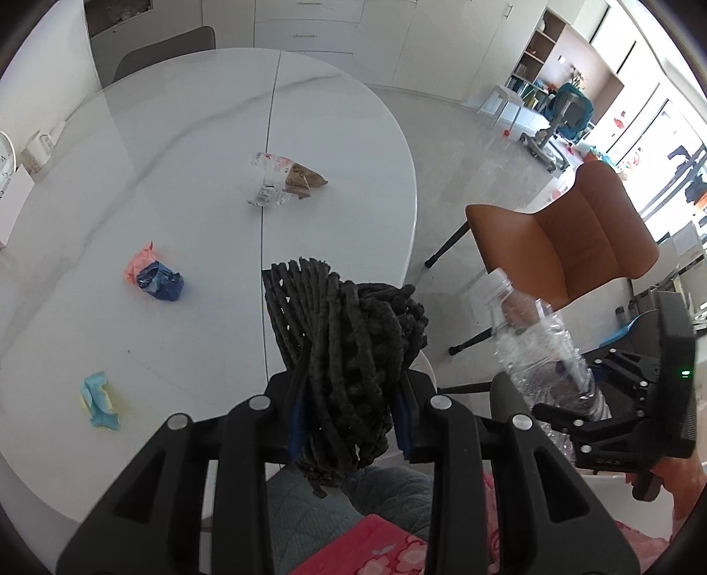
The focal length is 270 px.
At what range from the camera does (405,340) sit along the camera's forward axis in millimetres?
93

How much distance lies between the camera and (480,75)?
5.775ft

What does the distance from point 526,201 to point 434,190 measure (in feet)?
2.860

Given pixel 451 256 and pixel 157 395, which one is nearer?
pixel 157 395

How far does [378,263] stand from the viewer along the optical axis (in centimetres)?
31.6

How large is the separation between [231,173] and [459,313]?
43.74 inches

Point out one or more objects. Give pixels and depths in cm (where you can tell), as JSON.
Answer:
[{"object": "torn clear-and-brown wrapper", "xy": [285, 179]}, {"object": "white table", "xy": [186, 146], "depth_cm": 35.3}]

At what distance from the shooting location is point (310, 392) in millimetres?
93

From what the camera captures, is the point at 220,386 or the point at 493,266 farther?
the point at 493,266

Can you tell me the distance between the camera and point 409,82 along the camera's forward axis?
1.886 m

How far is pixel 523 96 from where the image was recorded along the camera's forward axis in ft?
6.456

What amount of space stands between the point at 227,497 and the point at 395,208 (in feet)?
1.182

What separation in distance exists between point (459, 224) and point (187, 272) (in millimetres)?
1422

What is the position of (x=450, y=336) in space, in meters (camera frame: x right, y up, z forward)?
(0.445, -0.208, 1.124)

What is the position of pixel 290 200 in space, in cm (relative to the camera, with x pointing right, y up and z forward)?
(-7.6, 11.5, 33.4)

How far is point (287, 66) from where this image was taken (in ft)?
1.719

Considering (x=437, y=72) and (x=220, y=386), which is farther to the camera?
(x=437, y=72)

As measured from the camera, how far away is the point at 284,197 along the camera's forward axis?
0.322 meters
